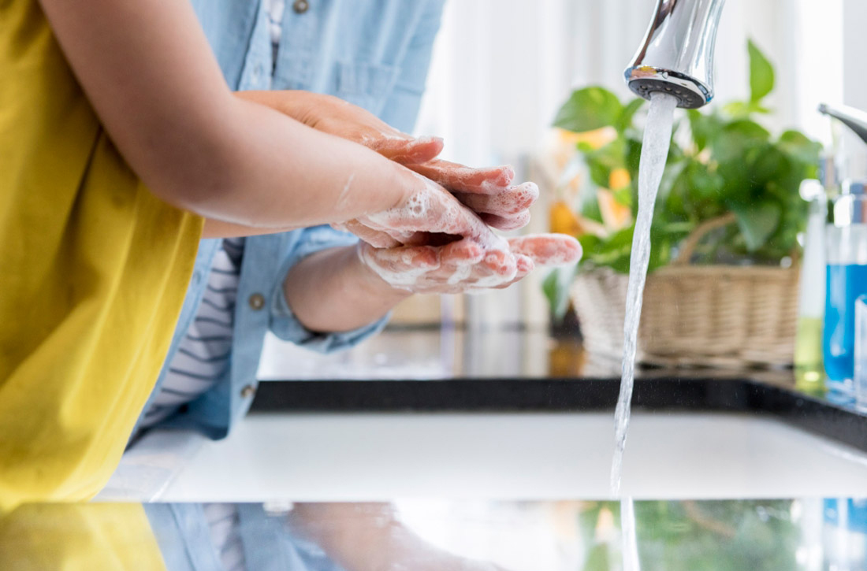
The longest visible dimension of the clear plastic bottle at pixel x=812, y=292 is 0.21 metres.
